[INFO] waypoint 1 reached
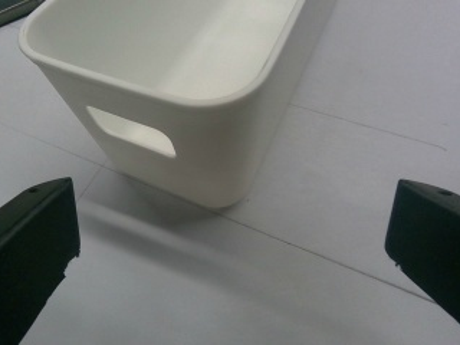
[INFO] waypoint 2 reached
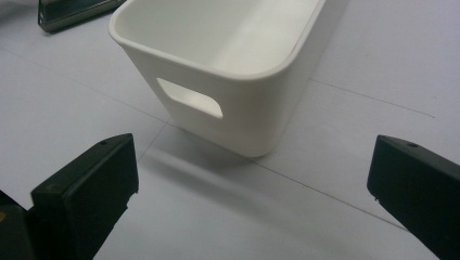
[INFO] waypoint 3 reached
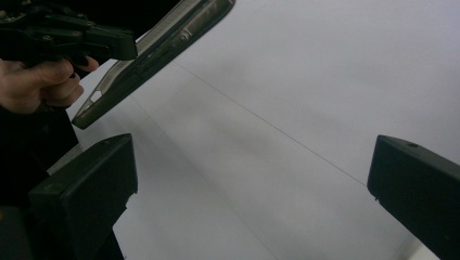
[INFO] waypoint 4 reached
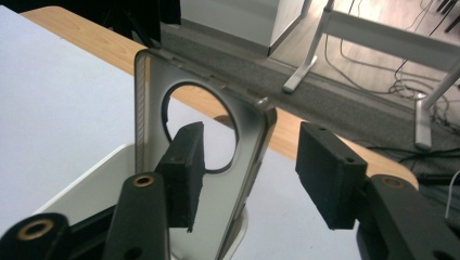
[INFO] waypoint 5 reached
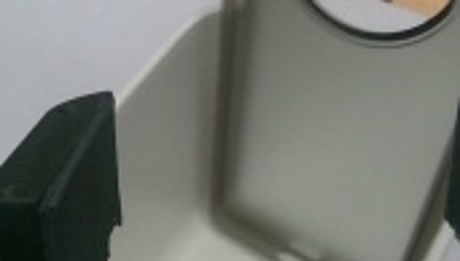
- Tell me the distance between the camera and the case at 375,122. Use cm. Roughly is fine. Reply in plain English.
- The case at 375,122 lies at roughly 18 cm from the camera.
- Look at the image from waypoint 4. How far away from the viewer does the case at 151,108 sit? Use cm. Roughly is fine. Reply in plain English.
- The case at 151,108 sits 14 cm from the camera.
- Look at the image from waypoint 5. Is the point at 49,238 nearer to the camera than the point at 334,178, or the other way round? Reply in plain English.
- Between the point at 334,178 and the point at 49,238, the one more in the foreground is the point at 49,238.
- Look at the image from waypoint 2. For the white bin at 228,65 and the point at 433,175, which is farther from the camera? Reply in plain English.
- Of the white bin at 228,65 and the point at 433,175, the camera is farther from the white bin at 228,65.
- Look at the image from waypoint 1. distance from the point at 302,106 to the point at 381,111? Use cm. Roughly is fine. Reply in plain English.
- The distance of the point at 302,106 from the point at 381,111 is about 5 cm.
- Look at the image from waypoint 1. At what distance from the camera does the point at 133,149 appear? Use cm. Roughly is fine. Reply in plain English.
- The depth at the point at 133,149 is 14 cm.
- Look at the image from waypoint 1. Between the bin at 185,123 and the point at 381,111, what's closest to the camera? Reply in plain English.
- Between the bin at 185,123 and the point at 381,111, the one that comes first in depth is the bin at 185,123.
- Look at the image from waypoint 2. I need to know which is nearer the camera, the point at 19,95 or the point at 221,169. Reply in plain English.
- Depth-wise, of the point at 19,95 and the point at 221,169, the nearer is the point at 221,169.
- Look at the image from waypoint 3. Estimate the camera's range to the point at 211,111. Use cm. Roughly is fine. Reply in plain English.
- The z-distance from the camera to the point at 211,111 is 30 cm.
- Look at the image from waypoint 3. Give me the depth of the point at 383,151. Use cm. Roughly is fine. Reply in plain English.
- From the lens, the point at 383,151 is about 8 cm away.
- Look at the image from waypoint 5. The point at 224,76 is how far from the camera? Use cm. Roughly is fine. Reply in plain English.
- Along the camera's viewing axis, the point at 224,76 is 20 cm out.
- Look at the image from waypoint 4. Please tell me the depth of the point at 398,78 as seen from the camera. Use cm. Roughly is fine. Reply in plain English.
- The point at 398,78 is at a depth of 164 cm.
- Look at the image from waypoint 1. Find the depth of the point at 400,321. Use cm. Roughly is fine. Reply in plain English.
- Seen from the camera, the point at 400,321 lies at a depth of 15 cm.
